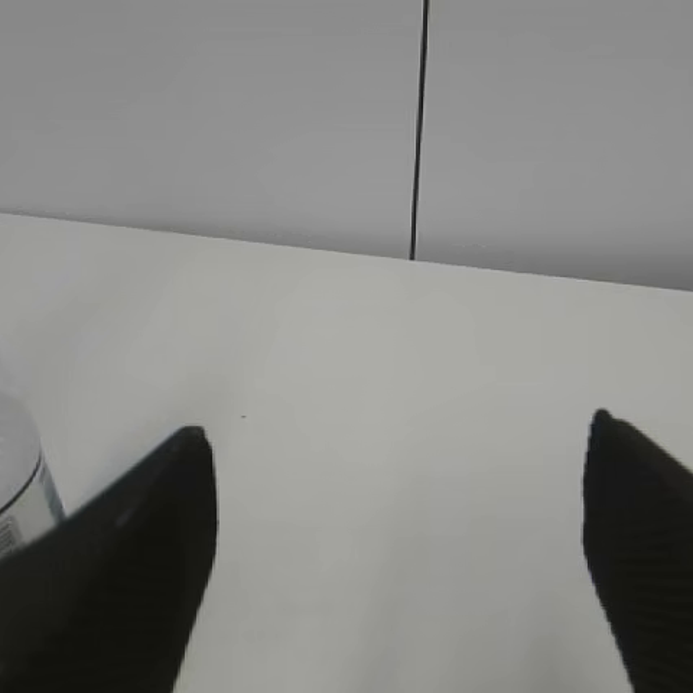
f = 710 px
the bottle seen at [2, 501] from fingertips, gripper axes - Left by 12.7 centimeters; down by 7.6 centimeters; forward by 9.0 centimeters.
